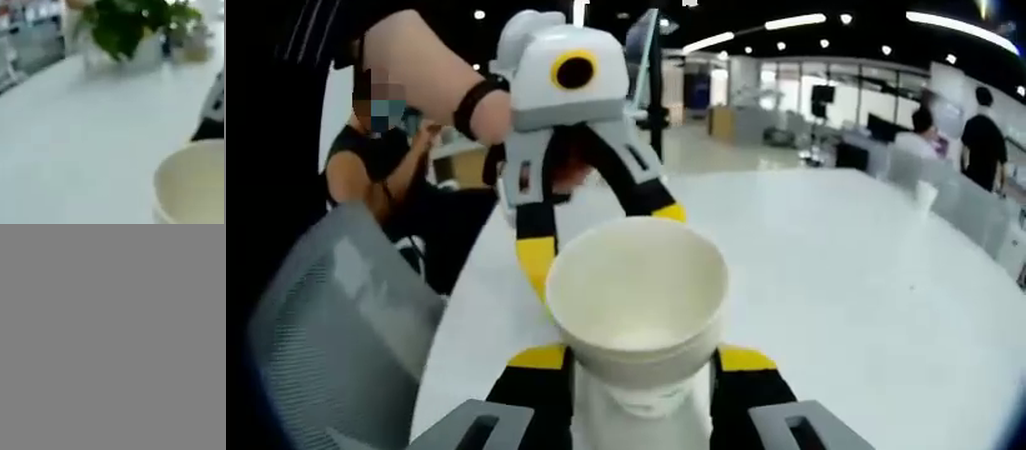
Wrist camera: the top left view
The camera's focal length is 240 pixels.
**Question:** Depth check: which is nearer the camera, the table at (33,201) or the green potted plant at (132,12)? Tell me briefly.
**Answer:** The table, I think.

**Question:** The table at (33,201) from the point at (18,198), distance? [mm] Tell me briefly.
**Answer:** I'd say 36 millimetres.

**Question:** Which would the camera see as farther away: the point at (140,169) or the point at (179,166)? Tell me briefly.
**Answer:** the point at (140,169)

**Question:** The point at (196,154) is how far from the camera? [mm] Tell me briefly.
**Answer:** 125 millimetres from the camera.

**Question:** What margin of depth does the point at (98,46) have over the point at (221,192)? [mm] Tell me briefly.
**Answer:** Around 664 millimetres deeper.

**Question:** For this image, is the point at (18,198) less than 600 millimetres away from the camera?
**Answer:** yes

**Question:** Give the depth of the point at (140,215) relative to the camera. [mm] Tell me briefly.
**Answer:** Around 253 millimetres.

